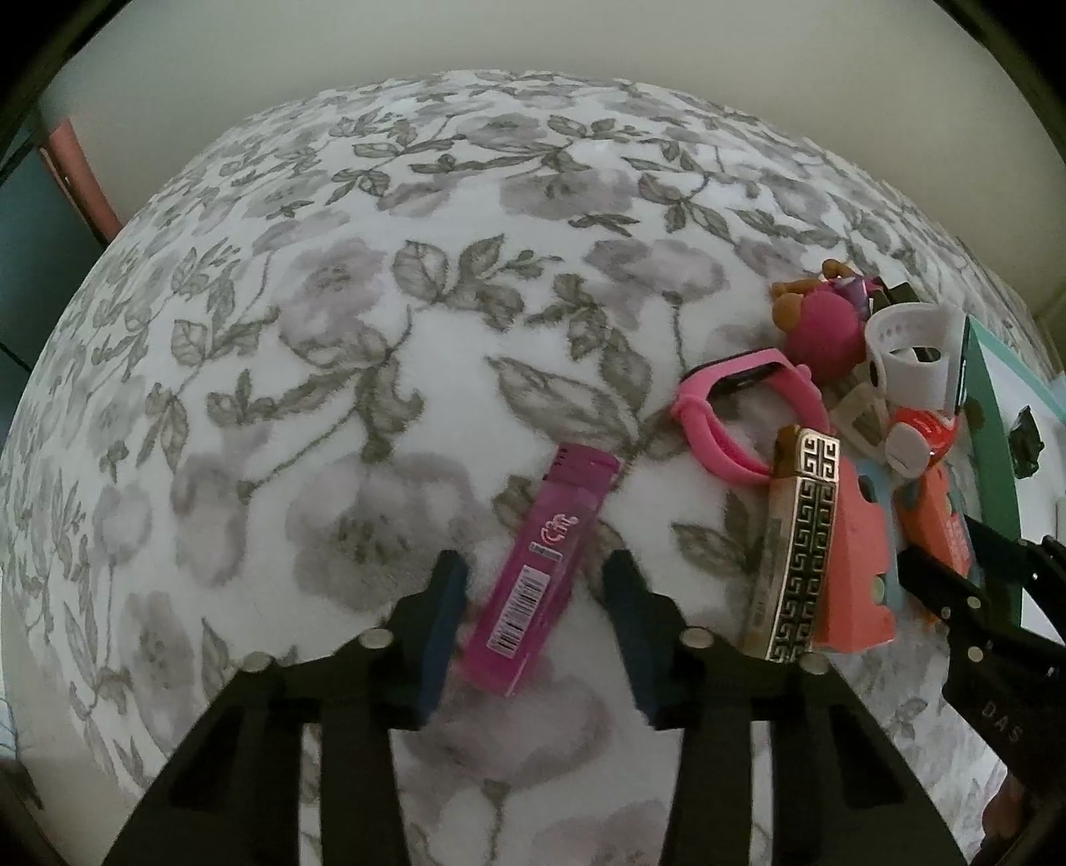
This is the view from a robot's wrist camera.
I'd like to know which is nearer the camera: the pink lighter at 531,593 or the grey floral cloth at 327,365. pink lighter
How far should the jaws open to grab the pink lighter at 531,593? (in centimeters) 2.0
